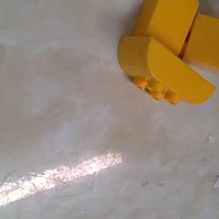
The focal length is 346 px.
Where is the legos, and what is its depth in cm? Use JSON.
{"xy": [174, 44], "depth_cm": 22.3}
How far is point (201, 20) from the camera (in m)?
0.236
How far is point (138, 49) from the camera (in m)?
0.203
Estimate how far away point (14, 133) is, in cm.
20.2
